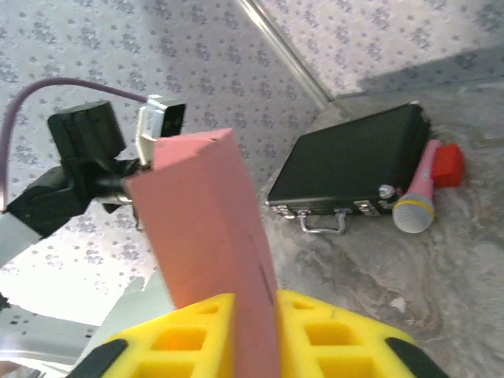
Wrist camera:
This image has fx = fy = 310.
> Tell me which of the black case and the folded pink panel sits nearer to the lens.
folded pink panel
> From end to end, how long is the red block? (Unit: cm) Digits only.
6.7
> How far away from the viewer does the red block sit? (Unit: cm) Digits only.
44.4
